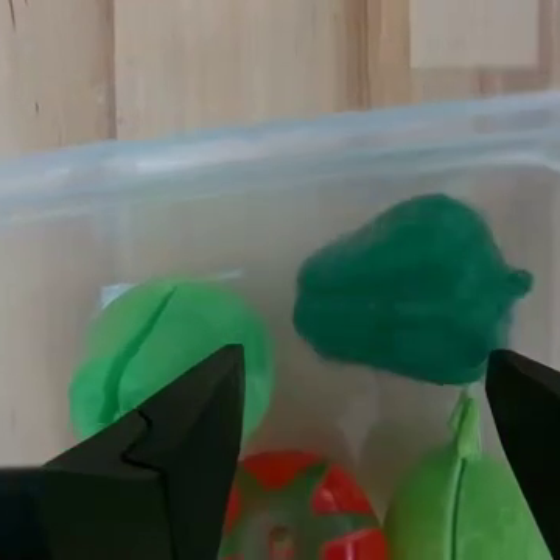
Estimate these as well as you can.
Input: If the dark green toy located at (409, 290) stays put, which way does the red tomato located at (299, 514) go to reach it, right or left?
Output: right
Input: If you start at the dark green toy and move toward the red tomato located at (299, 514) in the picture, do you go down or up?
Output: down
